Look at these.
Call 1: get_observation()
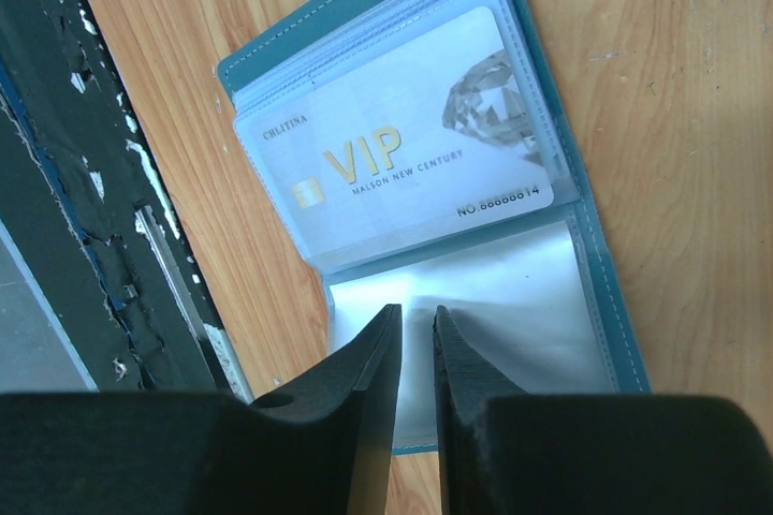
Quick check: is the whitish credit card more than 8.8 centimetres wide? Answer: nope
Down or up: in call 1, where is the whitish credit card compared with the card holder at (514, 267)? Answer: up
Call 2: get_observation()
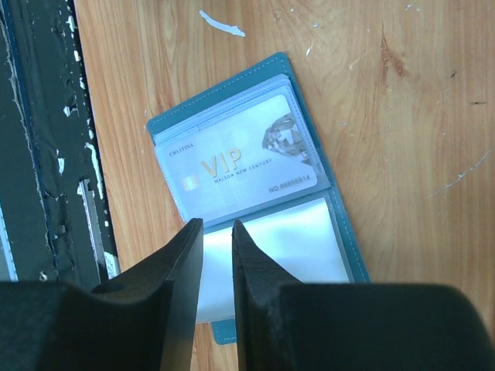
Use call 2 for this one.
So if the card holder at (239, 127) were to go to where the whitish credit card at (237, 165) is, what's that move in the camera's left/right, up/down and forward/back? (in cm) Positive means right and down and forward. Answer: -0.1, 2.2, 0.5
